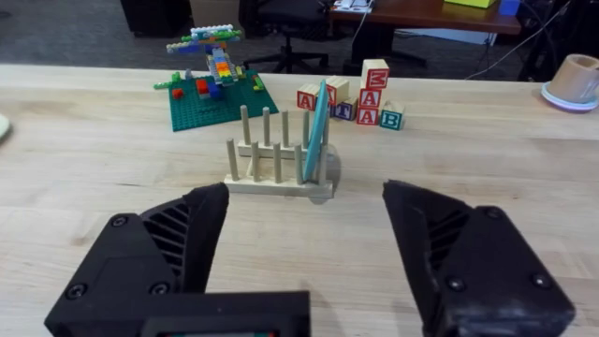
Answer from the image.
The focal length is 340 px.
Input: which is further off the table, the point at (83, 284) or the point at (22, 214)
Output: the point at (83, 284)
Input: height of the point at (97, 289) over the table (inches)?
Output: 8.0 inches
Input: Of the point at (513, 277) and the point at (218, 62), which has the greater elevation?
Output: the point at (513, 277)
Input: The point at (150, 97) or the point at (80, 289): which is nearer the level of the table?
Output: the point at (150, 97)
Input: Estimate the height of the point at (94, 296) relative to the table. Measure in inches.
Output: 8.0 inches
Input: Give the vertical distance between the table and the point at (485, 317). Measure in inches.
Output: 8.1 inches
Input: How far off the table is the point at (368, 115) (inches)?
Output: 0.6 inches
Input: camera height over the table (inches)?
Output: 11.2 inches
